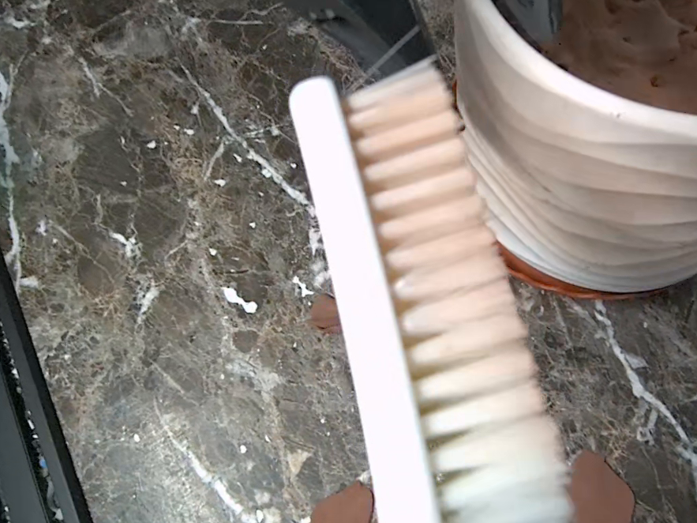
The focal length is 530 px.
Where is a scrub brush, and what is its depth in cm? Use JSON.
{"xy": [464, 442], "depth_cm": 8.6}
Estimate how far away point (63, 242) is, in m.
0.40
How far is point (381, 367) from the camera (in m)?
0.08
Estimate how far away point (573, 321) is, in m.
0.35
